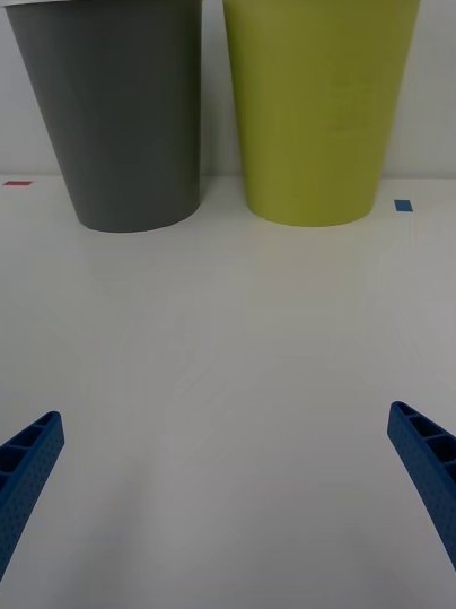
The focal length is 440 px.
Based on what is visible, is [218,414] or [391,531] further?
[218,414]

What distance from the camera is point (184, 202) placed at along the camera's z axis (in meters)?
0.52

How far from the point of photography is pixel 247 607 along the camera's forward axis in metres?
0.19

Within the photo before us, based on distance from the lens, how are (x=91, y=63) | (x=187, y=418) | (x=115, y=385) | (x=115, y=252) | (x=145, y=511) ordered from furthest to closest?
(x=115, y=252)
(x=91, y=63)
(x=115, y=385)
(x=187, y=418)
(x=145, y=511)

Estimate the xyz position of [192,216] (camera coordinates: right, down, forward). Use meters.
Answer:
(-0.044, -0.108, 0.540)

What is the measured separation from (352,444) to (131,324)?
7.64 inches

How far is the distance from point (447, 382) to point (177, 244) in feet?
0.97

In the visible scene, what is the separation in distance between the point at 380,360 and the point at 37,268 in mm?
339

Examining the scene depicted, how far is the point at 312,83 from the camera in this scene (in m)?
0.41

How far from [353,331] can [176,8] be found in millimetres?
332

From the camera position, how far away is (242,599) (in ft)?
0.63

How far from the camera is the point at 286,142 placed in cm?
44.8

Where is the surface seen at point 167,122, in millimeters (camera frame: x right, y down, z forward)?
(-63, -189, 452)

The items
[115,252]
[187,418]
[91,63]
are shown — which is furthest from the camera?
[115,252]

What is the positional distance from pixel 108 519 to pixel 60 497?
31mm

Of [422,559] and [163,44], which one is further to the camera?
[163,44]

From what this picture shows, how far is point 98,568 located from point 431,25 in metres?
0.62

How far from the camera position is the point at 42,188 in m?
0.66

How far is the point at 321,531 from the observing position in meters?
0.22

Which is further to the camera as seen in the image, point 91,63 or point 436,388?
point 91,63

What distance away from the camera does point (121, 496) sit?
23.6 centimetres

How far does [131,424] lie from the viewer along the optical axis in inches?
10.86

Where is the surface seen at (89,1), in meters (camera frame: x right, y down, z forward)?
(-0.116, -0.255, 0.361)
